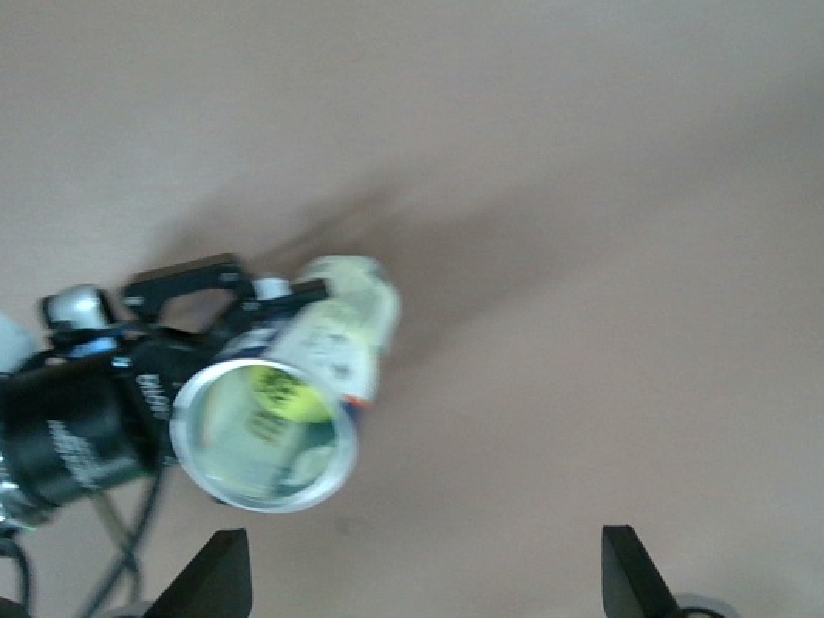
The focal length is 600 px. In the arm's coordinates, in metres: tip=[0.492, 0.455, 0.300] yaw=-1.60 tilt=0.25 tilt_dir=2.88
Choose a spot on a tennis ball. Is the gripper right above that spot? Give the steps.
Tennis ball: pixel (282, 396)
Going straight down, the gripper lands at: (469, 258)
Offset right in the picture ≈ -0.093 m
Offset up in the picture ≈ -0.034 m
Picture right, in the arm's axes = (cos(yaw), sin(yaw)) = (cos(-1.60), sin(-1.60)) = (-0.029, -1.000)
Picture up, in the arm's axes = (-sin(yaw), cos(yaw)) = (1.000, -0.029)
Move = offset right × picture right + offset up × picture up = -0.093 × (-0.029, -1.000) + (-0.034) × (1.000, -0.029) = (-0.031, 0.094) m
Target = tip + move = (0.492, 0.455) + (-0.031, 0.094) = (0.461, 0.549) m
Distance to move = √((-0.031)² + 0.094²) = 0.099 m
Lined up (within 0.02 m)? 0.099 ≥ 0.02, so no
